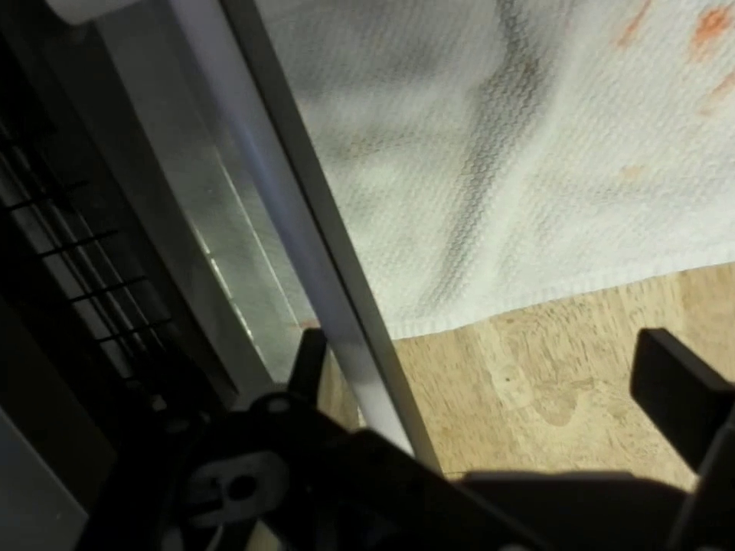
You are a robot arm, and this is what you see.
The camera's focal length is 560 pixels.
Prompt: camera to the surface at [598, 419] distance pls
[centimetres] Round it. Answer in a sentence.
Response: The range from the camera to the surface at [598, 419] is 38 cm.

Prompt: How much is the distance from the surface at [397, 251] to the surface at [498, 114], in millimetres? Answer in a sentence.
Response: The surface at [397, 251] and the surface at [498, 114] are 94 mm apart.

